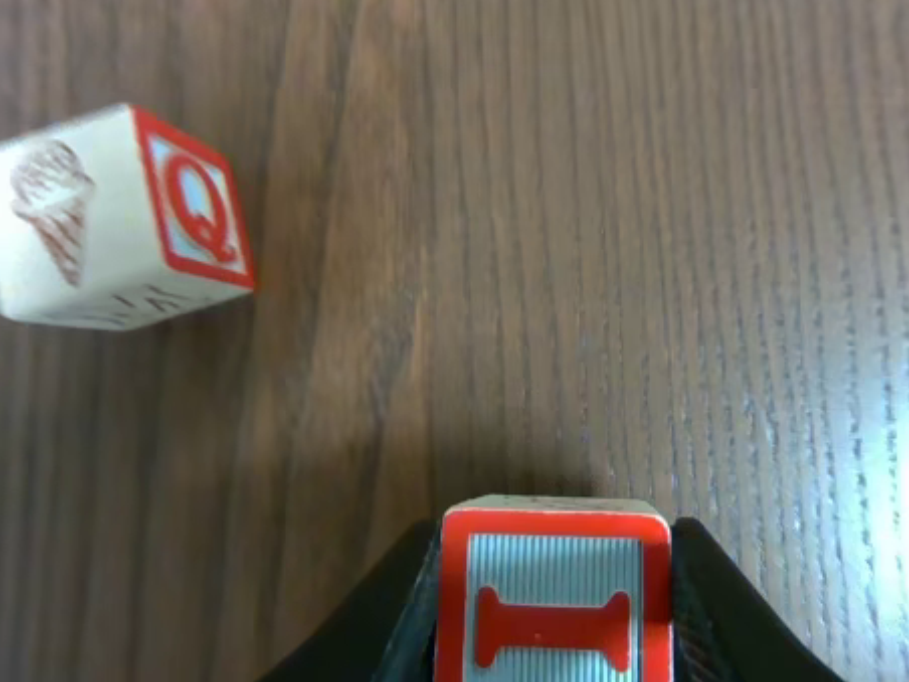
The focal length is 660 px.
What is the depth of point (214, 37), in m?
0.140
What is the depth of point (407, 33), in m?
0.136
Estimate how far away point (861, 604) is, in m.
0.119
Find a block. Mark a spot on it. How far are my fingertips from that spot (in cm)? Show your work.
Where the fingertips would meet: at (541, 553), depth ≈ 9.5 cm
Block: at (103, 192), depth ≈ 10.7 cm
Ahead = object depth - fingertip depth = 10.7 - 9.5 = 1.2 cm
Right of the fingertips ≈ -7.2 cm
Down from the fingertips ≈ -5.5 cm
Distance = sqrt(ahead^2 + right^2 + down^2) = sqrt(1.2^2 + (-7.2)^2 + (-5.5)^2) = 9.1 cm
